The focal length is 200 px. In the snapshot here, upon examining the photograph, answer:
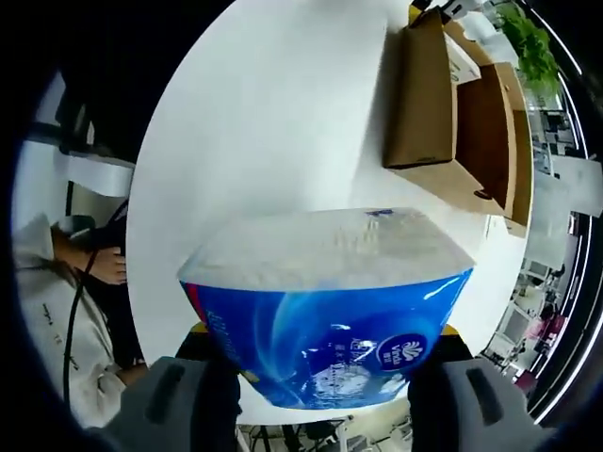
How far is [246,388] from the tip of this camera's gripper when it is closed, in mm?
218

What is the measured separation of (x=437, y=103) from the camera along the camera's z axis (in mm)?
126

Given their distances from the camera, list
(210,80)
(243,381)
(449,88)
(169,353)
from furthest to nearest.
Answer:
(243,381) > (169,353) > (210,80) > (449,88)

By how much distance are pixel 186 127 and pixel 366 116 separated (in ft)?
0.599

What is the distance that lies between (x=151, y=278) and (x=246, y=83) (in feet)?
0.711

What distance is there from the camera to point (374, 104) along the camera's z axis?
0.185 meters

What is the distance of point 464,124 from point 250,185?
33.2 cm

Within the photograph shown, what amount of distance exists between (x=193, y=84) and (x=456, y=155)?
0.355 meters

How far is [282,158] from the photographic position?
0.555 feet

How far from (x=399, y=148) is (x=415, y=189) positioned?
2.54 inches

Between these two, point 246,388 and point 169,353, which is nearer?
point 169,353

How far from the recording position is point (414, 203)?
22.3cm

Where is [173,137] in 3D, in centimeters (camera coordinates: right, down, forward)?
(-13.2, -8.5, 13.3)

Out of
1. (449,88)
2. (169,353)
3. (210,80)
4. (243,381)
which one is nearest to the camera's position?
(449,88)

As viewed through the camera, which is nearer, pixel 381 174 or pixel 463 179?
pixel 463 179

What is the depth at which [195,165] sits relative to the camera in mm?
146

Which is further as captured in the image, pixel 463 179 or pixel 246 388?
pixel 246 388

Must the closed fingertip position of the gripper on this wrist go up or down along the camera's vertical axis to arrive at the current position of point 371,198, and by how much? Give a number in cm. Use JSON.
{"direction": "up", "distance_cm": 8.9}

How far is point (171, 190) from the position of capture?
143 mm

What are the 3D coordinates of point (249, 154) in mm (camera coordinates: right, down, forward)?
(-59, -67, 160)

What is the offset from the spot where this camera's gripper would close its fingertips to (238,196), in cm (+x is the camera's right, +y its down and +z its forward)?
(-7.9, -8.5, 3.6)

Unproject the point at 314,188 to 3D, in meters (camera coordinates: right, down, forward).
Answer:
(-0.002, -0.039, 0.183)

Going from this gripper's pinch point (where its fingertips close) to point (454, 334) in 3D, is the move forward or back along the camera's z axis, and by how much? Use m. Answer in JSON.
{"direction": "back", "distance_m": 0.056}

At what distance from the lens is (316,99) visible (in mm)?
166

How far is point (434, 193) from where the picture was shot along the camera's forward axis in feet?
0.724

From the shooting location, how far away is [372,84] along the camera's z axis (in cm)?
17.9

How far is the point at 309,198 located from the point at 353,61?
0.176 m
